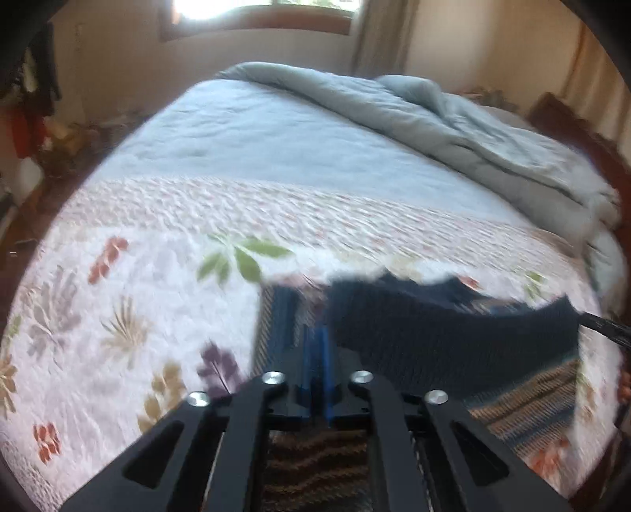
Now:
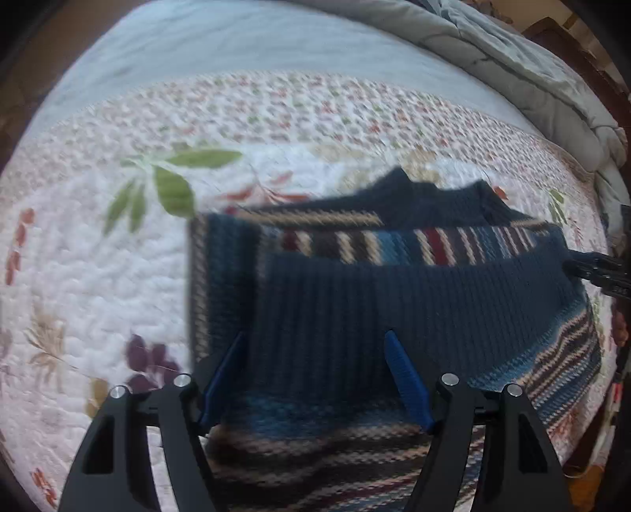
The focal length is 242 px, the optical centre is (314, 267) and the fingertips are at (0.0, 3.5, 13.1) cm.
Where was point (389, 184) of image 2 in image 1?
[378, 279]
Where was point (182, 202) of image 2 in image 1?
[253, 274]
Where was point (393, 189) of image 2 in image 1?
[384, 282]
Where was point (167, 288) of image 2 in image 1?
[240, 321]
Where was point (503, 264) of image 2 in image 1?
[454, 321]
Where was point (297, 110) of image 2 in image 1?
[327, 223]
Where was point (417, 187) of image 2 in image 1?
[401, 284]
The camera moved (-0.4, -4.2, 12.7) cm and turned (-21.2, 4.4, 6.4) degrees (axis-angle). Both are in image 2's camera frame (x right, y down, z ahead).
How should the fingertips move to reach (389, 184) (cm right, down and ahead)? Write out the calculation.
In image 1: (378, 279)
Lens distortion: too large to triangulate
Depth ≈ 19.2 cm
Right of the camera ≈ 6.4 cm
Down from the camera ≈ -7.2 cm
From the fingertips = (right, down, depth) − fingertips = (6.4, -7.2, 19.2) − (0.0, 3.5, 13.1) = (6.4, -10.7, 6.1) cm
Would the fingertips close on that exact spot? no
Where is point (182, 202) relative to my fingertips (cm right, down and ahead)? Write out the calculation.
In image 1: (253, 274)
Lens distortion: too large to triangulate
Depth ≈ 16.7 cm
Right of the camera ≈ -10.5 cm
Down from the camera ≈ -5.2 cm
From the fingertips = (right, down, depth) − fingertips = (-10.5, -5.2, 16.7) − (0.0, 3.5, 13.1) = (-10.5, -8.7, 3.6) cm
Would the fingertips close on that exact spot? no
